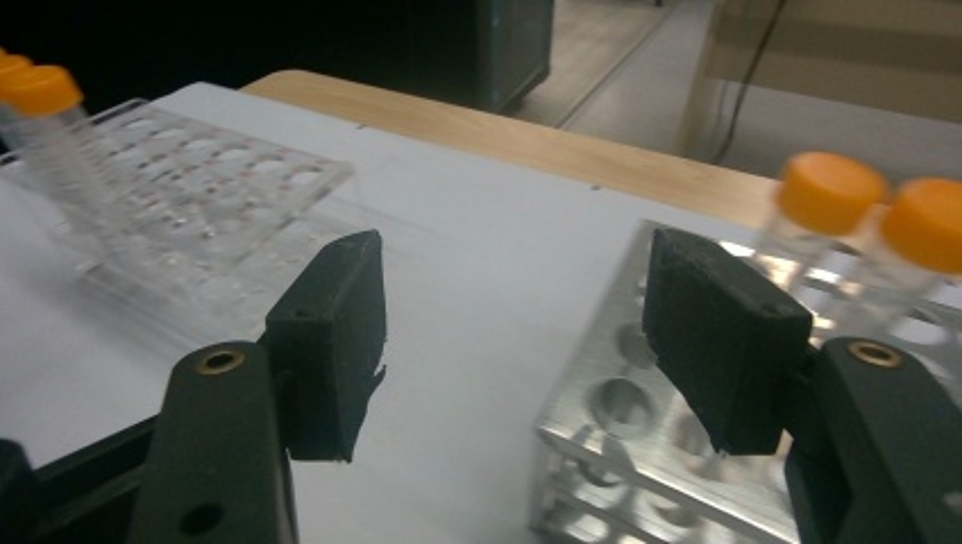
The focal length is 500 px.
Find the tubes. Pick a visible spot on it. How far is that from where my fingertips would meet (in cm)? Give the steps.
Where the fingertips would meet: pixel (519, 300), depth ≈ 11.2 cm
Tubes: pixel (833, 193), depth ≈ 11.1 cm
Forward = object depth − fingertip depth = 11.1 − 11.2 = -0.1 cm
Right of the fingertips ≈ 7.1 cm
Down from the fingertips ≈ -2.4 cm
Straight-line distance = √(forward² + right² + down²) = √((-0.1)² + 7.1² + (-2.4)²) = 7.5 cm
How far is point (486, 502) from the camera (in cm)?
18.7
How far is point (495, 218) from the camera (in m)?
0.313
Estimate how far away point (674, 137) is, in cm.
177.9
